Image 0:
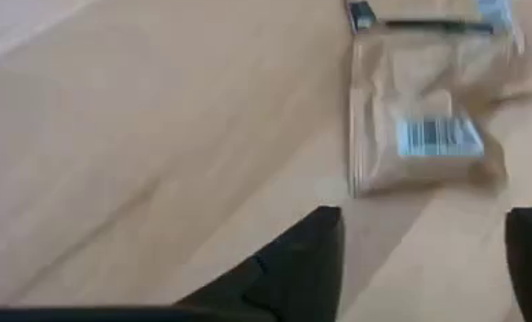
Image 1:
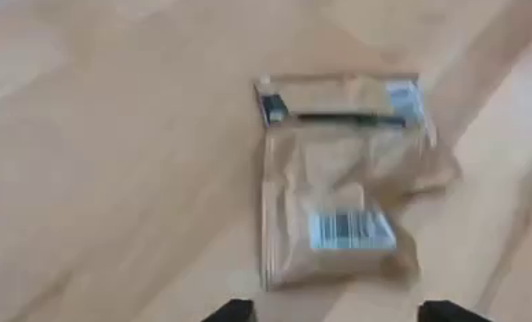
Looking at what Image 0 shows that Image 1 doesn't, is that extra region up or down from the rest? down
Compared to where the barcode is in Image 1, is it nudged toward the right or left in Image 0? right
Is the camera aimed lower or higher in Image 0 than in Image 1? lower
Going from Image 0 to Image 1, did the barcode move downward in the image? yes
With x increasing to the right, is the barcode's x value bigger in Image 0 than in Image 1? yes
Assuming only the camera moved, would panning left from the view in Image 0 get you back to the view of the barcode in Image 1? no
